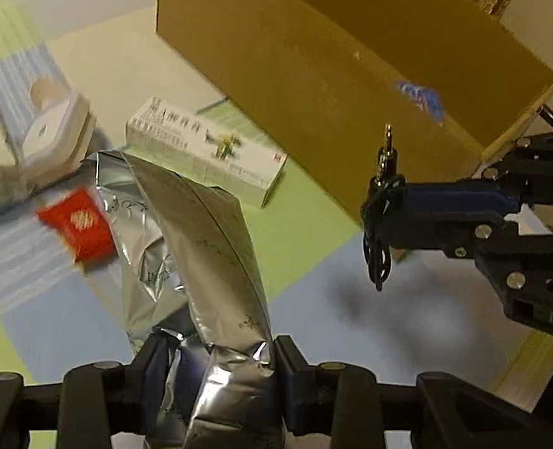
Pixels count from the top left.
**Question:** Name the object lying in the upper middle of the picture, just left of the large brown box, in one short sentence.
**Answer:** It is a small white carton with printing on it.

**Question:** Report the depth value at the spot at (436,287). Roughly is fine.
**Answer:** 371 mm

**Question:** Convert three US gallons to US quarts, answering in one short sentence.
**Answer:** Three US gallons equal 12 US quarts.

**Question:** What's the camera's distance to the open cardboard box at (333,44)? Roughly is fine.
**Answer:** 299 mm

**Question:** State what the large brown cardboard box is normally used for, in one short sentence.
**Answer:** It is normally used for storing or shipping things.

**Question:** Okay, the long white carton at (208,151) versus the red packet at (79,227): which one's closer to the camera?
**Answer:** the red packet

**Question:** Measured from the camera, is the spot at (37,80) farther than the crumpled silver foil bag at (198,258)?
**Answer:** yes

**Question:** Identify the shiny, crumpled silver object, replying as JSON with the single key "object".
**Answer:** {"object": "foil bag"}

